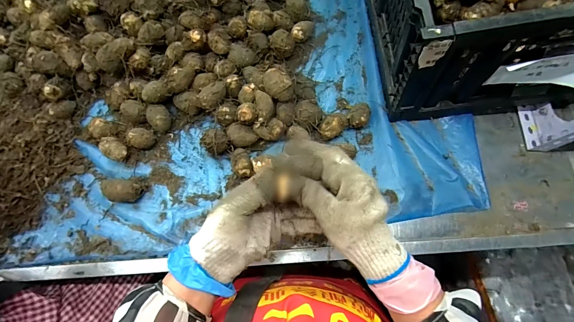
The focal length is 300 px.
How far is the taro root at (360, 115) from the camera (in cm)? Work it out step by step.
Edge pixels: (359, 102), (359, 128)
Actual span ≈ 4.5 cm
Apparent span = 128 - 102 = 26 px
Distance from the camera = focal length · actual span / apparent span = 300 · 4.5 / 26 = 51.9 cm
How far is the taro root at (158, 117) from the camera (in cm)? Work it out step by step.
Edge pixels: (160, 104), (160, 132)
Actual span ≈ 4.9 cm
Apparent span = 132 - 104 = 28 px
Distance from the camera = focal length · actual span / apparent span = 300 · 4.9 / 28 = 52.5 cm
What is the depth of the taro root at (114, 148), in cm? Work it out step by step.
Edge pixels: (99, 140), (127, 155)
Actual span ≈ 5.3 cm
Apparent span = √((127 - 99)² + (155 - 140)²) = 32 px
Distance from the camera = focal length · actual span / apparent span = 300 · 5.3 / 32 = 49.7 cm
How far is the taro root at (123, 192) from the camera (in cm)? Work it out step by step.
Edge pixels: (100, 188), (147, 190)
Actual span ≈ 7.6 cm
Apparent span = √((147 - 100)² + (190 - 188)²) = 47 px
Distance from the camera = focal length · actual span / apparent span = 300 · 7.6 / 47 = 48.5 cm
